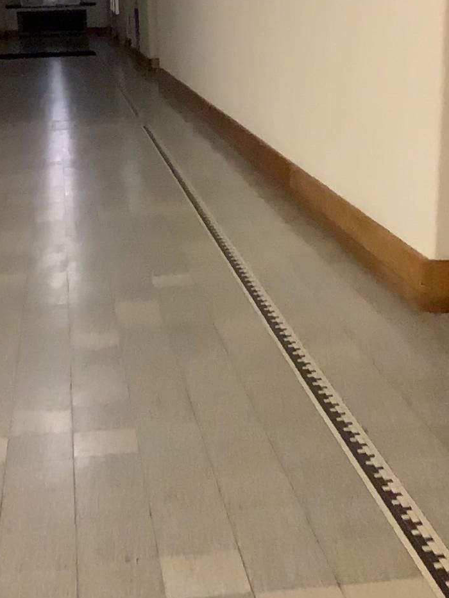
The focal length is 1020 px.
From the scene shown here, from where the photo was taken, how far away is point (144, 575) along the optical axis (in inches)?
95.2

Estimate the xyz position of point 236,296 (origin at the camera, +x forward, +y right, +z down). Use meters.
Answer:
(4.53, 0.05, -0.01)

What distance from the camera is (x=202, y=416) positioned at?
3339mm

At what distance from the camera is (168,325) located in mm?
4204

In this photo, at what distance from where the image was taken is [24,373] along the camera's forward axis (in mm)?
3733

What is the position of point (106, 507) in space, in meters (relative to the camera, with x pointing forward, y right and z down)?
(2.75, -0.32, 0.57)

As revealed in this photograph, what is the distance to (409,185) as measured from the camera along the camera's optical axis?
440cm

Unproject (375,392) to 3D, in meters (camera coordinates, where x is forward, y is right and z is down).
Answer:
(3.47, 0.51, 0.32)

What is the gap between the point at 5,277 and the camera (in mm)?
4907

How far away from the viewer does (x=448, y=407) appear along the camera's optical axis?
3332 mm

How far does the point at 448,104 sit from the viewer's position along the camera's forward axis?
4.07 m

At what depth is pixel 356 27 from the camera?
5008mm
